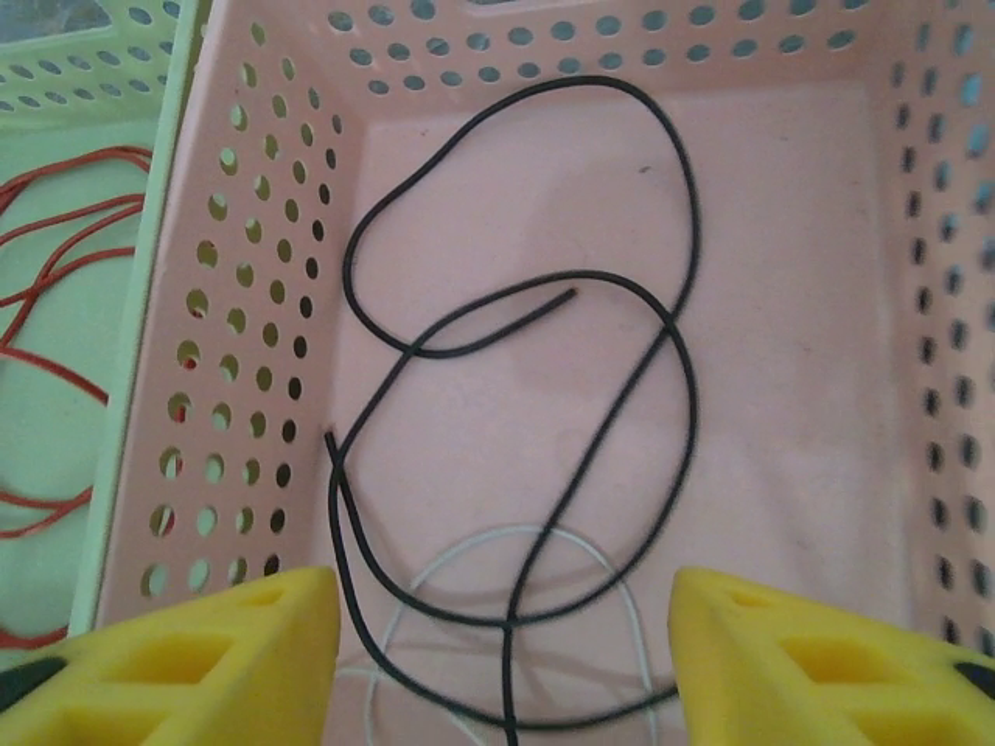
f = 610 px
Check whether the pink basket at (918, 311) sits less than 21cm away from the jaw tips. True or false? true
